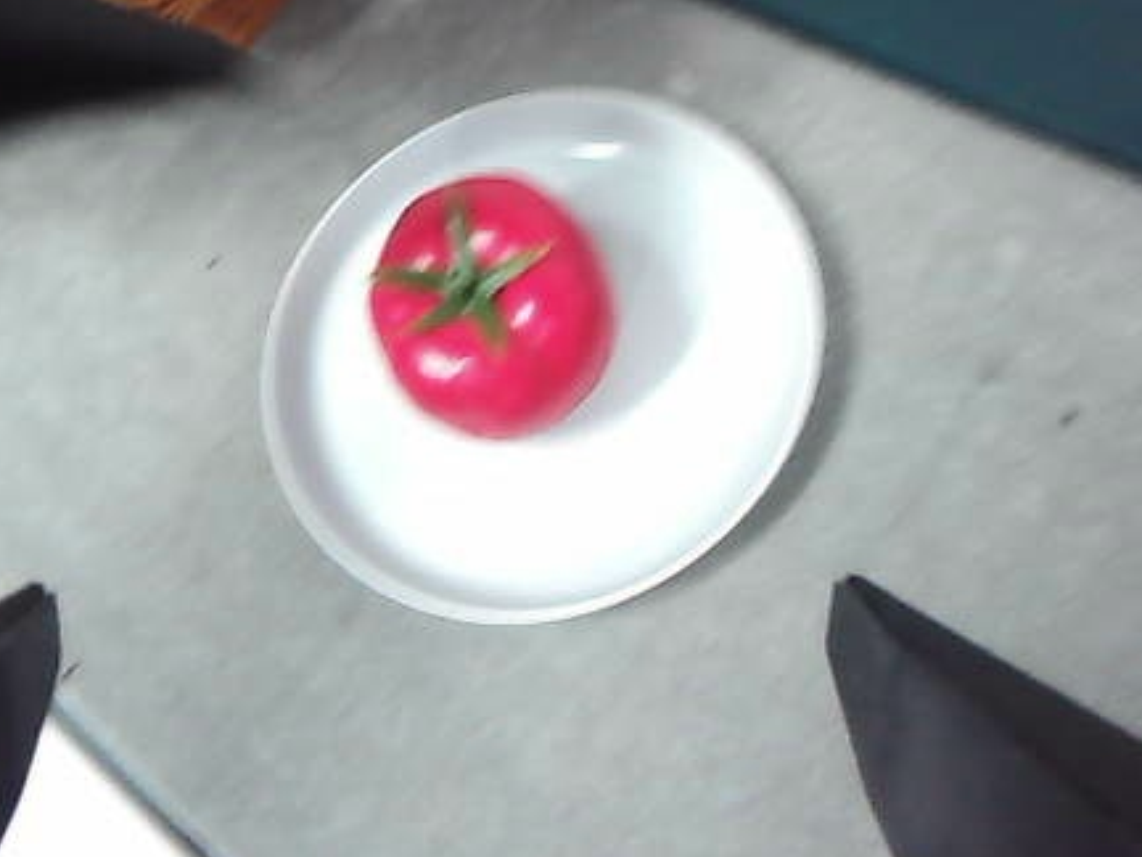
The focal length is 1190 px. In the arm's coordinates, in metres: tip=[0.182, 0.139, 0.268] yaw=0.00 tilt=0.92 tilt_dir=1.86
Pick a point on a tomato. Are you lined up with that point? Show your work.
Tomato: at (490, 305)
Where the gripper would land if lowered vertically: (746, 849)
Gap right in the image ≈ -0.048 m
Gap up in the image ≈ 0.138 m
Image right, in the arm's axes = (cos(yaw), sin(yaw)) = (cos(0.00), sin(0.00)) = (1.000, 0.000)
Image up, in the arm's axes = (-sin(yaw), cos(yaw)) = (0.000, 1.000)
Move = gap right · image right + gap up · image up = -0.048 · (1.000, 0.000) + 0.138 · (0.000, 1.000) = (-0.048, 0.138) m
New position = tip + move = (0.182, 0.139) + (-0.048, 0.138) = (0.134, 0.277) m
Distance to move = √((-0.048)² + 0.138²) = 0.146 m
Lined up (within 0.02 m)? 0.146 ≥ 0.02, so no
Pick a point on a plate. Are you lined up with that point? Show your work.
Plate: at (688, 419)
Where the gripper would land if lowered vertically: (746, 849)
Gap right in the image ≈ -0.003 m
Gap up in the image ≈ 0.123 m
Image right, in the arm's axes = (cos(yaw), sin(yaw)) = (cos(0.00), sin(0.00)) = (1.000, 0.000)
Image up, in the arm's axes = (-sin(yaw), cos(yaw)) = (0.000, 1.000)
Move = gap right · image right + gap up · image up = -0.003 · (1.000, 0.000) + 0.123 · (0.000, 1.000) = (-0.003, 0.123) m
New position = tip + move = (0.182, 0.139) + (-0.003, 0.123) = (0.179, 0.262) m
Distance to move = √((-0.003)² + 0.123²) = 0.123 m
Lined up (within 0.02 m)? 0.123 ≥ 0.02, so no
